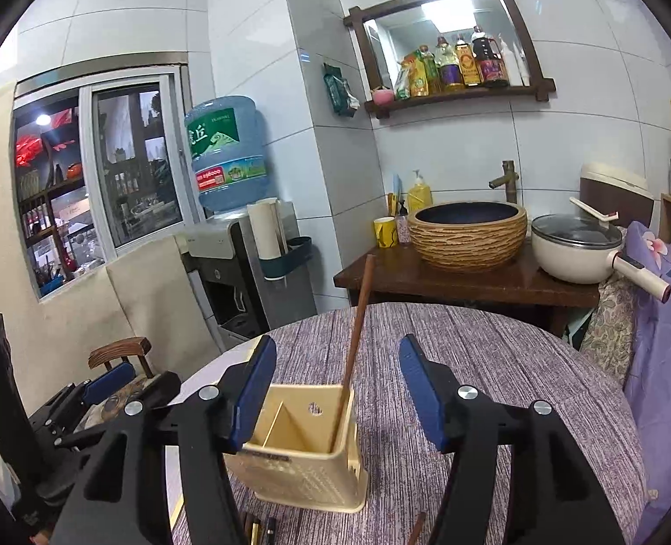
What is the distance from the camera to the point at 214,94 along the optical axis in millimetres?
924

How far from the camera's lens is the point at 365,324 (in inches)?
22.19

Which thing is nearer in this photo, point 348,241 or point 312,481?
point 312,481

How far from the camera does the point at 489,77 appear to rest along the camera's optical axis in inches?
23.57

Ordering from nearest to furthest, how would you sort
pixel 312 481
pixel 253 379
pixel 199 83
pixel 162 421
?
pixel 162 421
pixel 253 379
pixel 312 481
pixel 199 83

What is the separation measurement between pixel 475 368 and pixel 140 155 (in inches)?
49.24

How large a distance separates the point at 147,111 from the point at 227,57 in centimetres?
40.1

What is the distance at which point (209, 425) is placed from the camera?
6.5cm

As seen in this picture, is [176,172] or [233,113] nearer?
[233,113]

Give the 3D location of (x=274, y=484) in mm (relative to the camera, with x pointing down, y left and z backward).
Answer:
(201, 58, -195)

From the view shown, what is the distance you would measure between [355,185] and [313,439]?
86.3cm

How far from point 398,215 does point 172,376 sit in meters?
1.003

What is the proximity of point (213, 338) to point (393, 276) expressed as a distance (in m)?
0.777

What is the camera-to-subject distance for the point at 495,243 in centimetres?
59.1

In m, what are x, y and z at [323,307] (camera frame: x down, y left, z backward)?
(0.135, 0.046, -1.047)

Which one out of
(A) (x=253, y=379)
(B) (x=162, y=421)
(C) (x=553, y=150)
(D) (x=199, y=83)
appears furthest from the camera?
(D) (x=199, y=83)

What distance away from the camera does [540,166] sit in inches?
28.09

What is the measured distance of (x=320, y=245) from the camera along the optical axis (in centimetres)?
93.0

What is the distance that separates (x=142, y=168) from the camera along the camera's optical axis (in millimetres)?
815

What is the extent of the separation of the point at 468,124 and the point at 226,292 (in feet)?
3.661

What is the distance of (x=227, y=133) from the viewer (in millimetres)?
707

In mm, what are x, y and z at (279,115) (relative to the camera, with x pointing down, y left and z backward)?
(-531, 189, -794)

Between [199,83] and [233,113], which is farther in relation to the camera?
[199,83]
